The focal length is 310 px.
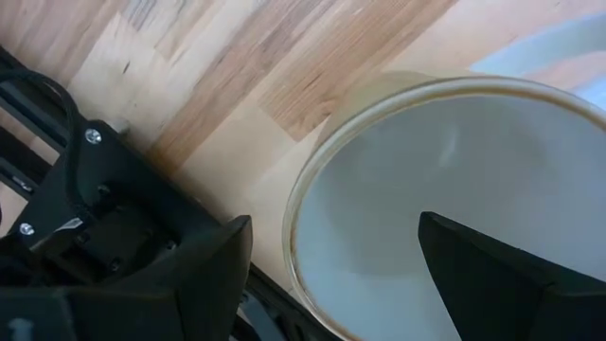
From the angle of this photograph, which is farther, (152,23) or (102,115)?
(102,115)

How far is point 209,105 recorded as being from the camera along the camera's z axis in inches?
7.78

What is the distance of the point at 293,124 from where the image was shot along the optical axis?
19.7cm

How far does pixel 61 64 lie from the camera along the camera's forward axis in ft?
0.65

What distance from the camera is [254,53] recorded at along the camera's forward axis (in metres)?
0.18

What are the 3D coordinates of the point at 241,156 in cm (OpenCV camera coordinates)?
(-4.4, -1.1, 21.0)

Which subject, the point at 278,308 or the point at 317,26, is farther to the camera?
the point at 278,308

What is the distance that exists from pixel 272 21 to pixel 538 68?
15.0cm

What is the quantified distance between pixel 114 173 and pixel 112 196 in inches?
0.61

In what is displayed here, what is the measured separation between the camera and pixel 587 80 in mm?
167

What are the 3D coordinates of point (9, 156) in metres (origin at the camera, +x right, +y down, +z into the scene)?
(-0.209, -0.012, 0.214)

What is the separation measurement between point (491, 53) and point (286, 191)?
14.9cm

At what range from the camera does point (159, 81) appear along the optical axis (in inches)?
7.68

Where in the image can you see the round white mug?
(454,198)

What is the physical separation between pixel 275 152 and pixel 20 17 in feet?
0.58

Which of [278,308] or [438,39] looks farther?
[278,308]

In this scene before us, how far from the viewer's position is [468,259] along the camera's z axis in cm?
7.9

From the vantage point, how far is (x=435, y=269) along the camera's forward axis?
0.313 feet
